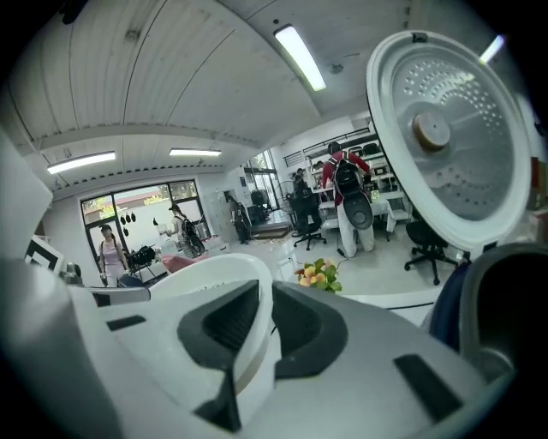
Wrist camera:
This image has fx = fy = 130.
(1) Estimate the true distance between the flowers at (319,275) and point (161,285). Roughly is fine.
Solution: roughly 0.3 metres
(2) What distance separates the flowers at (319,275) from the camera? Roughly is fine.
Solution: Depth: 0.3 metres.
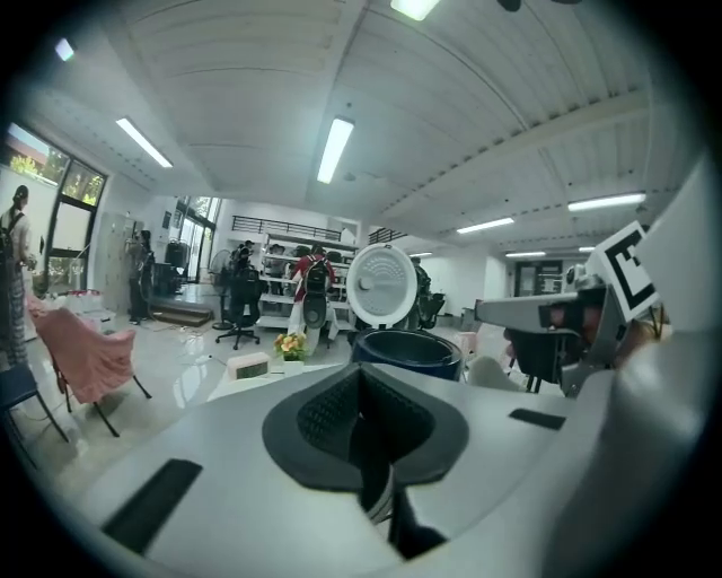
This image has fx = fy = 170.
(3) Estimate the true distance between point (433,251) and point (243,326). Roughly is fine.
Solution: roughly 6.0 metres
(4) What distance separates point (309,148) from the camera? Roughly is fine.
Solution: Depth: 1.9 metres.
